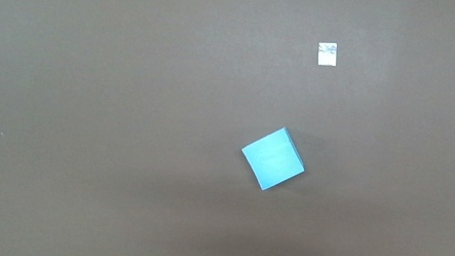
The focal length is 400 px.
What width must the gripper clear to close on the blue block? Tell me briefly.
The blue block: about 62 mm.
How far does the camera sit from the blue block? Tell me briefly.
513 mm.
